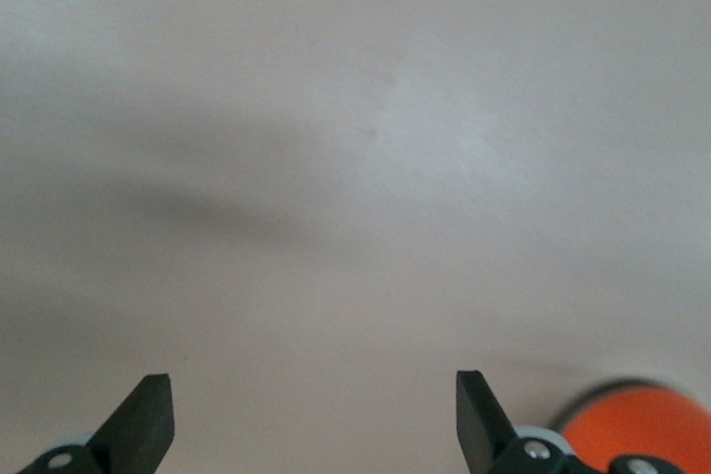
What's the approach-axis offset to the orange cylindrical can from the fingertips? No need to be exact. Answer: 0.23 m
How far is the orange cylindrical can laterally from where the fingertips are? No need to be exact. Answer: right by 0.25 m
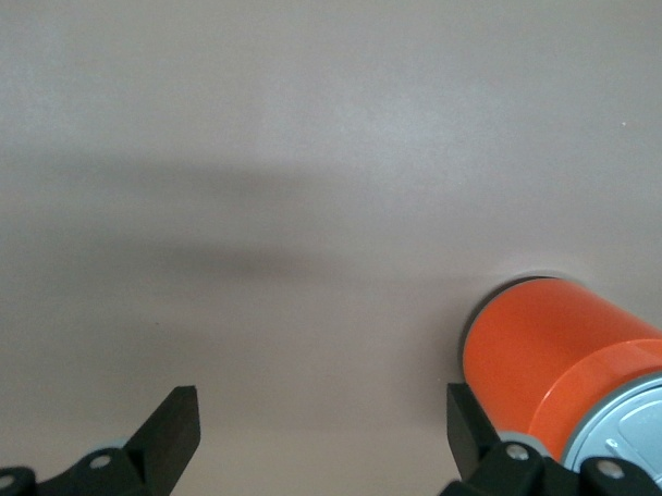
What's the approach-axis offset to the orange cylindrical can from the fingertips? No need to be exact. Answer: 0.18 m
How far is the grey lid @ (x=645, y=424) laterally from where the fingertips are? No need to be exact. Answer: right by 0.22 m
